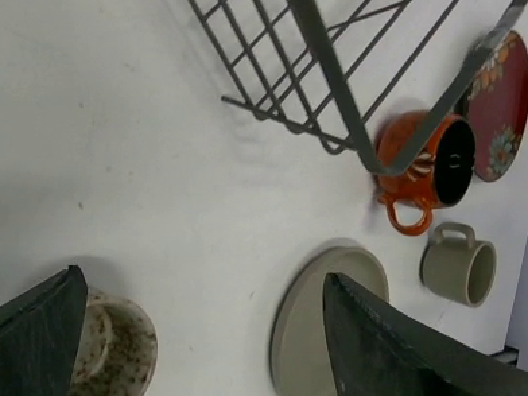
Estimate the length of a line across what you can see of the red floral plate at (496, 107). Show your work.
True size ≈ 15.7 cm
Edge pixels: (476, 174), (517, 34)
Size in pixels = √((517 − 476)² + (174 − 34)²) = 146 px
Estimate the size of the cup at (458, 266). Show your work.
True size ≈ 7.2 cm
Edge pixels: (448, 298), (472, 227)
Size in pixels = √((472 − 448)² + (298 − 227)²) = 75 px
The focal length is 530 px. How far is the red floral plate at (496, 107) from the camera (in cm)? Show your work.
Depth = focal length × true size / size in pixels = 530 × 15.7 / 146 = 57.0 cm
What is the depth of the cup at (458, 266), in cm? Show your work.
Depth = focal length × true size / size in pixels = 530 × 7.2 / 75 = 50.9 cm
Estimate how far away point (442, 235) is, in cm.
52.4
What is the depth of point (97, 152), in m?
0.276
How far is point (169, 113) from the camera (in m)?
0.301
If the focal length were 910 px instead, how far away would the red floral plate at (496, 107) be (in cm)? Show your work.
Depth = focal length × true size / size in pixels = 910 × 15.7 / 146 = 97.9 cm
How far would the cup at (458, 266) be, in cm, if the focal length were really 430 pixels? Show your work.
Depth = focal length × true size / size in pixels = 430 × 7.2 / 75 = 41.3 cm
